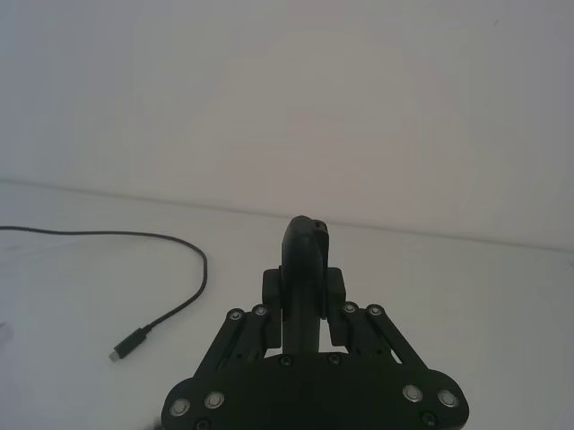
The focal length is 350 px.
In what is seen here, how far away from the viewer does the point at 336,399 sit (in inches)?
3.89

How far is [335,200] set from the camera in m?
0.573

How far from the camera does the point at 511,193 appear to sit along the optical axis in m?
0.507

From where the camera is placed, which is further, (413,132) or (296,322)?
(413,132)

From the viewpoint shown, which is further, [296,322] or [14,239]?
[14,239]

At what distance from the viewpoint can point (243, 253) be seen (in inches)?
17.59

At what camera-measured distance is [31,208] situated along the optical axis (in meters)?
0.541

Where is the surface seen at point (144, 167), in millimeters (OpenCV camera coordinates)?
(-253, -83, 618)

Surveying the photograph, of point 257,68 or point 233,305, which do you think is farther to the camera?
point 257,68

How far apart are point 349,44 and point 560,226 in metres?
0.403

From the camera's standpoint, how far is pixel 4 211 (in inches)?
20.74

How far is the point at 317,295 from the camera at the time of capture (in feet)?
0.517

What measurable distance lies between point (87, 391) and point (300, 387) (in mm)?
237

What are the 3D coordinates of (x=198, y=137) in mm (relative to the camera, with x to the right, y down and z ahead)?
(-146, -125, 569)

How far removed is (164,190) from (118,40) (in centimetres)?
24.4

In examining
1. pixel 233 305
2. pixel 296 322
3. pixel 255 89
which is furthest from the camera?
pixel 255 89

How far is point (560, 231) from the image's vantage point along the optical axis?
514 mm

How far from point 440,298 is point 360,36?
340mm

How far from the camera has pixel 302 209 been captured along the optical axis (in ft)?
1.940

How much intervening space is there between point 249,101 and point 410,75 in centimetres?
22.8

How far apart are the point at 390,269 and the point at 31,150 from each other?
65.6 centimetres

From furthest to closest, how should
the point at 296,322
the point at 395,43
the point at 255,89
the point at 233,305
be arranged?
the point at 255,89
the point at 395,43
the point at 233,305
the point at 296,322

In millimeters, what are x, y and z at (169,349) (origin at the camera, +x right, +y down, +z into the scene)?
(-101, 115, 299)
